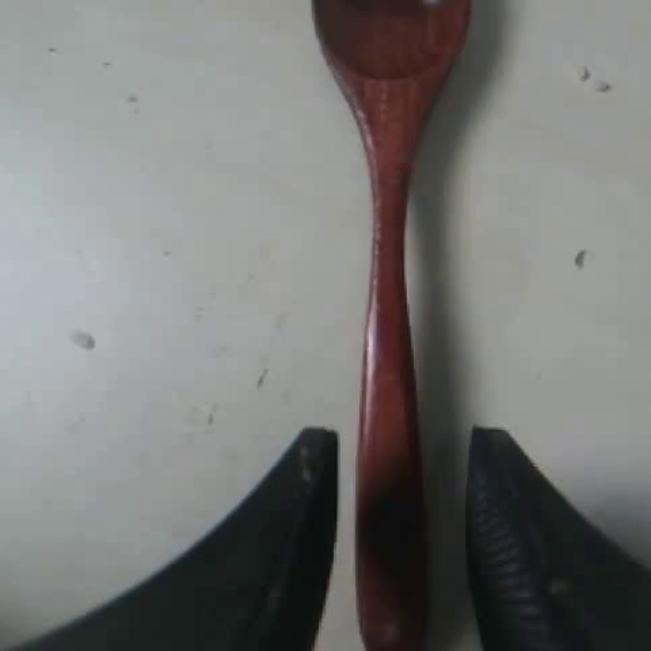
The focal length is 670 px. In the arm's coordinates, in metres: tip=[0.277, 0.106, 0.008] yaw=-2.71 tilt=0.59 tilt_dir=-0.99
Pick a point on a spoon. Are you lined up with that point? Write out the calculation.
Spoon: at (391, 50)
Spot straight below the gripper: (411, 472)
Error right in the picture ≈ -0.007 m
Error up in the picture ≈ 0.100 m
Picture right, in the arm's axes = (cos(yaw), sin(yaw)) = (cos(-2.71), sin(-2.71)) = (-0.908, -0.418)
Picture up, in the arm's axes = (-sin(yaw), cos(yaw)) = (0.418, -0.908)
Move = error right * picture right + error up * picture up = -0.007 * (-0.908, -0.418) + 0.100 * (0.418, -0.908) = (0.048, -0.088) m
Goal = tip + move = (0.277, 0.106) + (0.048, -0.088) = (0.325, 0.018) m
Distance to move = sqrt(0.048^2 + (-0.088)^2) = 0.100 m
Lined up (within 0.02 m)? 0.100 >= 0.02, so no
